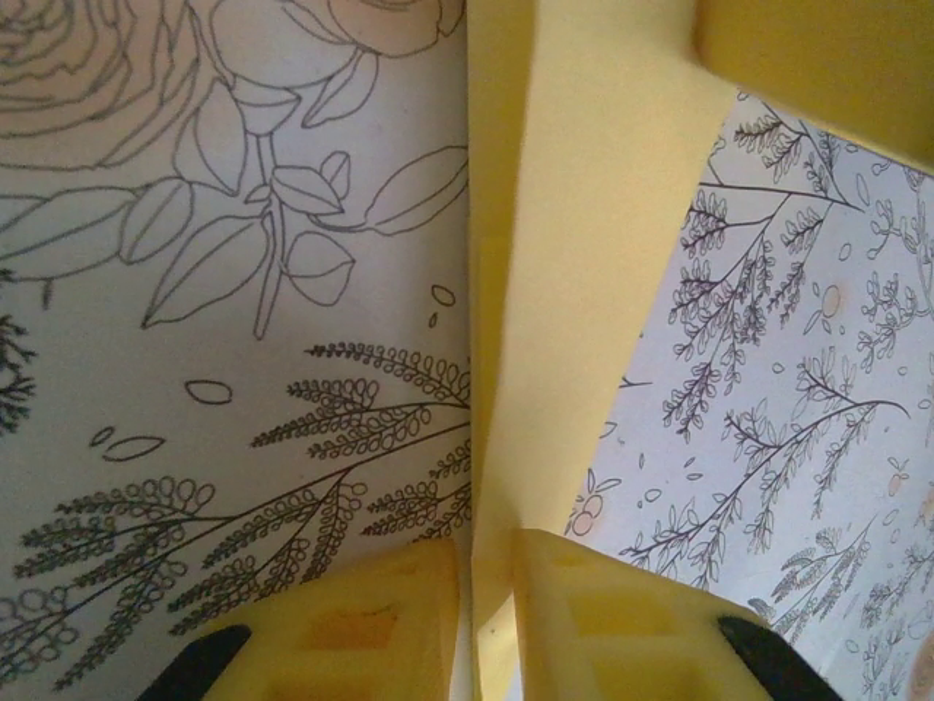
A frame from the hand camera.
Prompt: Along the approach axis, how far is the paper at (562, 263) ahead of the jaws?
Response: In the gripper's forward direction, the gap from the tips to the paper at (562, 263) measures 1.7 cm.

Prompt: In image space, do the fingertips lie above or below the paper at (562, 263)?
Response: In the picture, the fingertips are below the paper at (562, 263).

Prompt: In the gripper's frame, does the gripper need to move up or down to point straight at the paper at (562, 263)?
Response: In the gripper's frame, the vertical direction toward the paper at (562, 263) is up.

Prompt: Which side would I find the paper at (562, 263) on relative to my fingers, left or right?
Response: Measured against the claw, the paper at (562, 263) lies right.

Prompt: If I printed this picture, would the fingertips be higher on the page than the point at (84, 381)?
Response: No.

